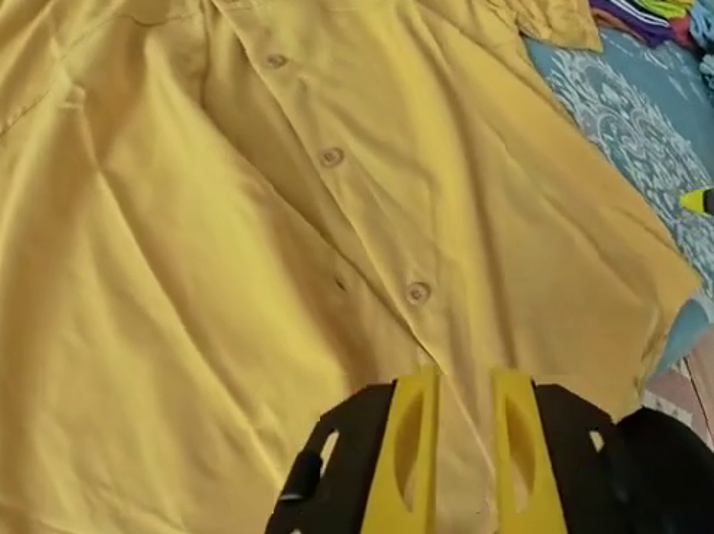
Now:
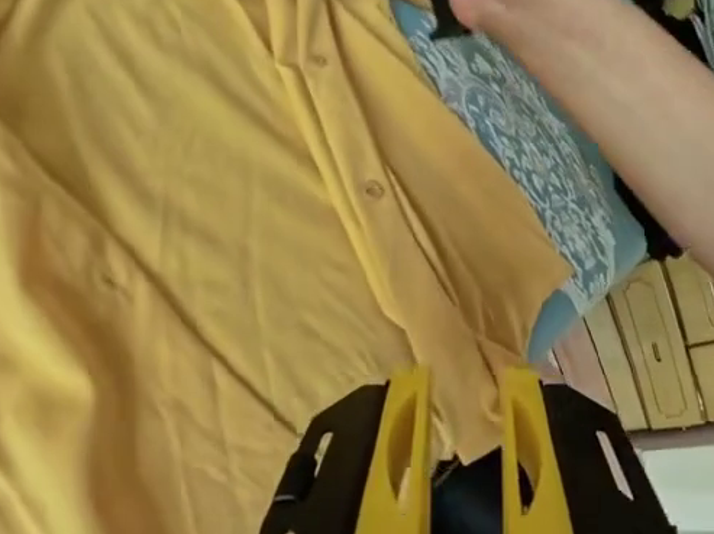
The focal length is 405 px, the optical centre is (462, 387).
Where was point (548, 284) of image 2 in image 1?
[681, 294]
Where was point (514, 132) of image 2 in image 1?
[645, 155]
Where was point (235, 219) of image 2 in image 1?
[432, 240]
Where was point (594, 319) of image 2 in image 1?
out of view
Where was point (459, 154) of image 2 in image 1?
[601, 181]
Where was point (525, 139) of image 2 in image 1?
[655, 161]
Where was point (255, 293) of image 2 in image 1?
[452, 298]
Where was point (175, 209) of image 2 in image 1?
[386, 231]
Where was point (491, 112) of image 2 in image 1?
[623, 138]
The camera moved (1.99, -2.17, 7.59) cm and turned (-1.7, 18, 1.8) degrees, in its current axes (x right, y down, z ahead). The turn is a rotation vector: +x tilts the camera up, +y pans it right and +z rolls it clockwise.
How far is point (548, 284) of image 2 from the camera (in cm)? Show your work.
Same point in image 1: (681, 294)
Lens distortion: too large to triangulate
Depth ≈ 45.4 cm
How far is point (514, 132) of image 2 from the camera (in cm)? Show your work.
Same point in image 1: (645, 155)
Lens distortion: too large to triangulate
Depth ≈ 54.9 cm
